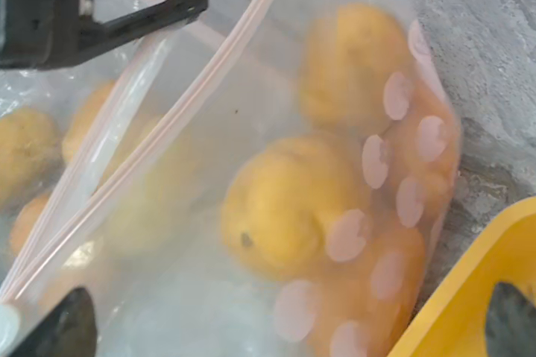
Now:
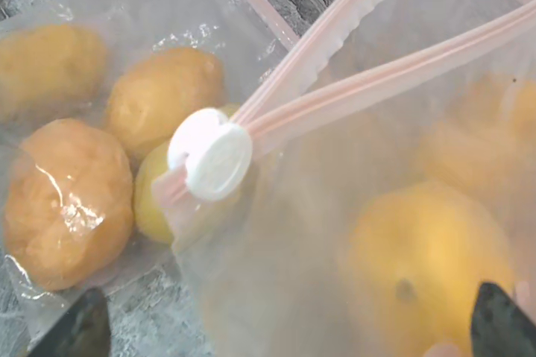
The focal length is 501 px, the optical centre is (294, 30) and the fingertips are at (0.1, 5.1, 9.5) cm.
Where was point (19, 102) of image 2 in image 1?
out of view
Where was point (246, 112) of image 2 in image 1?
[7, 284]
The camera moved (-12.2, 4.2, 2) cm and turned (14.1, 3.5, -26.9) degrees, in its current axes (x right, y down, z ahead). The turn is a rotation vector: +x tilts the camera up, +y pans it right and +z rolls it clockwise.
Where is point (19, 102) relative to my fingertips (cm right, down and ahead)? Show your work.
Same point in image 1: out of view, so can't triangulate
Estimated depth ≈ 30.4 cm
Right of the camera ≈ -16.7 cm
Down from the camera ≈ 4.1 cm
From the fingertips = (right, down, depth) - fingertips = (-16.7, 4.1, 30.4) - (0.1, 5.1, 9.5) = (-16.8, -1.0, 20.9) cm
If I closed now, would that point be between the fingertips? no
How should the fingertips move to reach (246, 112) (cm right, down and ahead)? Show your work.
Same point in image 1: (7, 284)
Lens distortion: small
Corrected for the turn = (7, 284) rotated by (-14.1, -3.5, 26.9) degrees = (-211, 267)
Disparity in x = -211 - 246 = -457 px
Pixels from centre = -211 - 294 = -505 px
Depth = (focal length · move right - pixels from centre · move ahead) / disparity = (501 · (-12.2) - (-505) · 2) / (-457) = (-6112.2 - (-1010)) / (-457) = -5102.2 / (-457) = 11.2 cm
Right of the camera = (x - centre x) · depth / focal length = (246 - 294) · 11.2 / 501 = -1.1 cm
Down from the camera = (y - centre y) · depth / focal length = (112 - 30) · 11.2 / 501 = 1.8 cm
From the fingertips = (right, down, depth) - fingertips = (-1.1, 1.8, 11.2) - (0.1, 5.1, 9.5) = (-1.2, -3.3, 1.7) cm
If I closed now, would that point be between the fingertips? no
